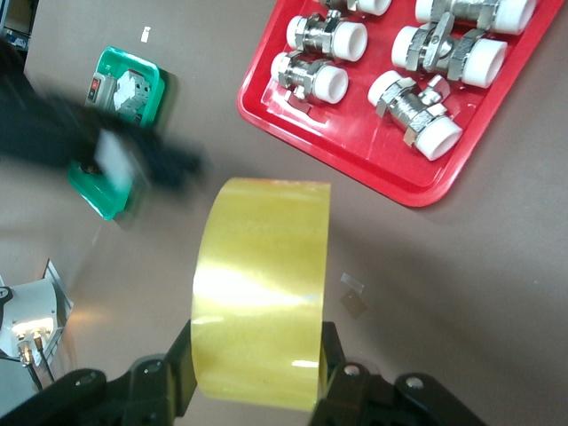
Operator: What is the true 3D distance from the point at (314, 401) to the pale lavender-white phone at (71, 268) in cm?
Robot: Can't see any pale lavender-white phone
